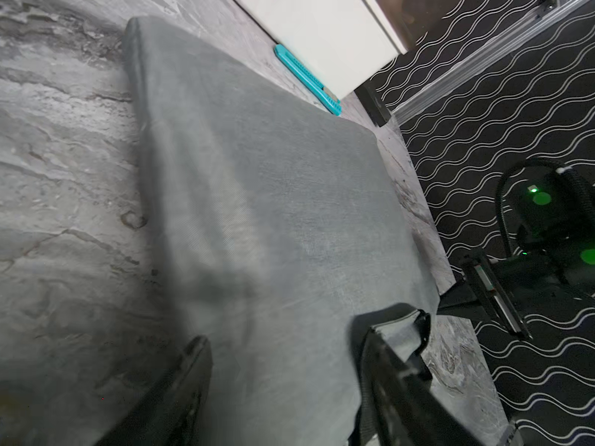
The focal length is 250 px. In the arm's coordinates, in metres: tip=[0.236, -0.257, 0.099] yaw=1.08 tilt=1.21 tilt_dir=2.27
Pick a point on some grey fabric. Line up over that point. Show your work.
Grey fabric: at (288, 253)
Going straight down, the gripper lands at: (187, 369)
Gap right in the image ≈ 0.018 m
Gap up in the image ≈ 0.054 m
Image right, in the arm's axes = (cos(yaw), sin(yaw)) = (cos(1.08), sin(1.08)) = (0.471, 0.882)
Image up, in the arm's axes = (-sin(yaw), cos(yaw)) = (-0.882, 0.471)
Move = gap right * image right + gap up * image up = 0.018 * (0.471, 0.882) + 0.054 * (-0.882, 0.471) = (-0.039, 0.041) m
Goal = tip + move = (0.236, -0.257) + (-0.039, 0.041) = (0.197, -0.216) m
Distance to move = sqrt((-0.039)^2 + 0.041^2) = 0.057 m
Lined up before the move (within 0.02 m)? 0.057 >= 0.02, so no
